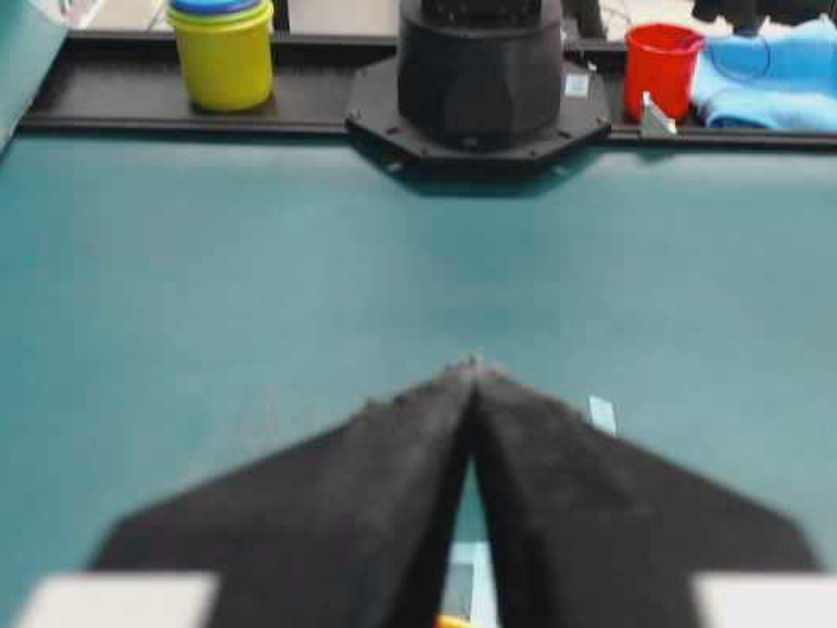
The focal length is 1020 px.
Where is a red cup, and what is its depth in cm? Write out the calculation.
Position in the image: (663, 69)
Endpoints: (626, 71), (693, 73)
Span in pixels = sqrt((693 - 626)^2 + (73 - 71)^2) = 67 px
Physical span: about 5.5 cm
Depth = focal length * physical span / span in pixels = 1020 * 5.5 / 67 = 83.7 cm
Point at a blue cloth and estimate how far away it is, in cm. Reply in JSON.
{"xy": [780, 79], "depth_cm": 89.7}
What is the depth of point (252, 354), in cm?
59.3
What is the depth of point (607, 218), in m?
0.735
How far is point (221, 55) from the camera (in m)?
0.829
